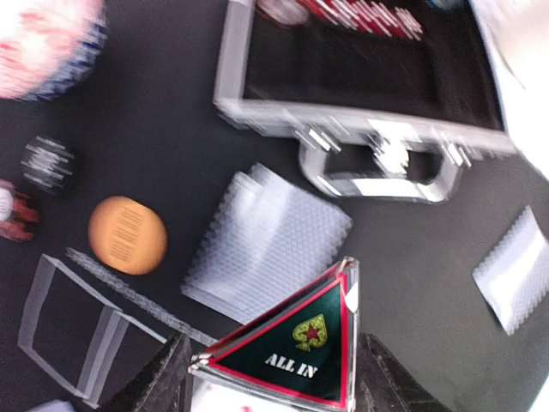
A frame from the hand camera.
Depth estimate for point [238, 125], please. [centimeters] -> About 19.3 cm.
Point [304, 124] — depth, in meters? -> Roughly 0.164 m.
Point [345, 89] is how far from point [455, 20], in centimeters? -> Straight line: 14.5 cm.
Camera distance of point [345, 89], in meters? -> 0.191 m from the camera.
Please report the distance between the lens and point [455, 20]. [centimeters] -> Its depth is about 19.4 cm.
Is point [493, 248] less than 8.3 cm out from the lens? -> no
